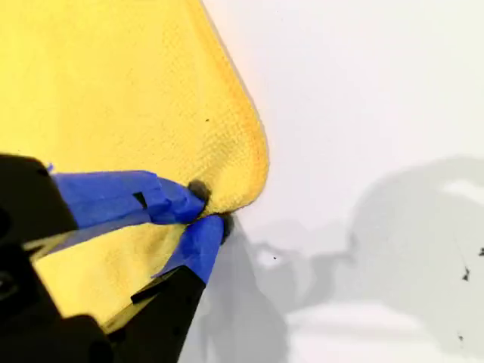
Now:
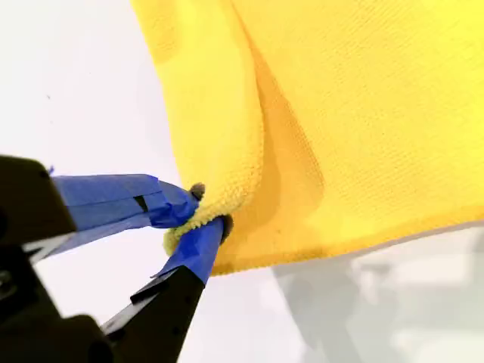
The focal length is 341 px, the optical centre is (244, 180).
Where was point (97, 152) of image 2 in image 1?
out of view
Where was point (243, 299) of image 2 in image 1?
out of view
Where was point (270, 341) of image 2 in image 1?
out of view
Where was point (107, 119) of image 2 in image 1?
out of view
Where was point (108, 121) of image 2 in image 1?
out of view
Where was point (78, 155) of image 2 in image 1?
out of view
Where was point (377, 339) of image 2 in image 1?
out of view
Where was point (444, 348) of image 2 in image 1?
out of view
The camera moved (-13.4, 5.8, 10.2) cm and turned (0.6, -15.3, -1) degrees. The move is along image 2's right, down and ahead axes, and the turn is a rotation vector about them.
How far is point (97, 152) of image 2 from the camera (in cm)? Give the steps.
Match in image 1: out of view, so can't triangulate
Depth by eye ≈ 29.4 cm
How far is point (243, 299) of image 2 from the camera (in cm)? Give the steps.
Match in image 1: out of view, so can't triangulate
Depth by eye ≈ 20.5 cm
